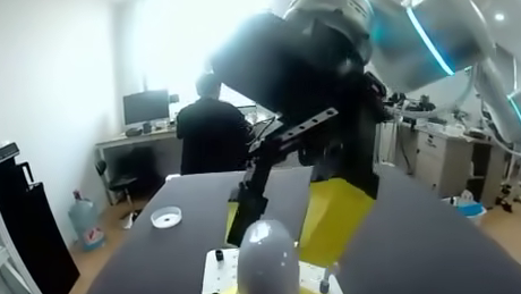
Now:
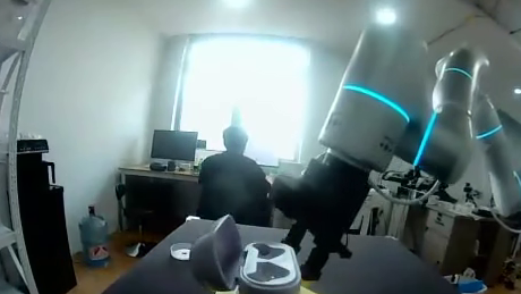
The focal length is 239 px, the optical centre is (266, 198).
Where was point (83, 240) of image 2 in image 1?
[75, 227]
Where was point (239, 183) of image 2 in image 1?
[219, 130]
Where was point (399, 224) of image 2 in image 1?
[389, 146]
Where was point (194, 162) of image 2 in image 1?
[169, 118]
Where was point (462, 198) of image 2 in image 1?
[451, 119]
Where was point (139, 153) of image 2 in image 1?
[113, 124]
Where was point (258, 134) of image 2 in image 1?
hidden
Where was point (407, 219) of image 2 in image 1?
[397, 141]
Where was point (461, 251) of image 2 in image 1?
[456, 173]
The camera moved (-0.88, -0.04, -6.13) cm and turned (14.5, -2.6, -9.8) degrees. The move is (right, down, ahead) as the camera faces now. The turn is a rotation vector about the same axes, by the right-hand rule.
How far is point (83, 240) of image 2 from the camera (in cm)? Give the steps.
Match in image 1: (75, 227)
Lens distortion: too large to triangulate
Depth ≈ 150.7 cm
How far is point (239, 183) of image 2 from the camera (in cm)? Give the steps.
Match in image 1: (219, 130)
Lens distortion: small
With the camera's turn undone = (219, 130) rotated by (-14.5, 2.6, 9.8) degrees = (238, 187)
Shift in y = 187 - 183 = 4 px, too small to triangulate
Depth ≈ 178.3 cm
